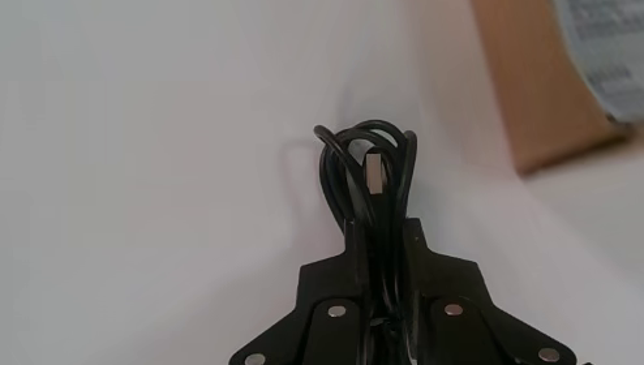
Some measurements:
How far does the surface at <546, 222> lie from the point of view of this shot? Tell me briefly.
Looking through the camera, the surface at <546, 222> is about 243 millimeters away.
The surface at <471, 174> vs the surface at <235, 310>: is the first one nearer the camera? True or false?
False
Guess how far the surface at <488, 219> is from the lens. Tell me briefly.
Relative to the camera, the surface at <488, 219> sits at a depth of 231 millimeters.
Let me know whether the surface at <197, 54> is farther from the camera than 300 millimeters. True or false?
False
Judging from the image, how far is the surface at <546, 222> from the surface at <488, 219>? Tell me briefly.
The surface at <546, 222> and the surface at <488, 219> are 32 millimeters apart.
How far back from the lens is the surface at <278, 3>? Tell me briefly.
From where the picture was taken, the surface at <278, 3> is about 213 millimeters away.
Is the camera more than 90 millimeters away from the surface at <336, 85>? True or false?
True
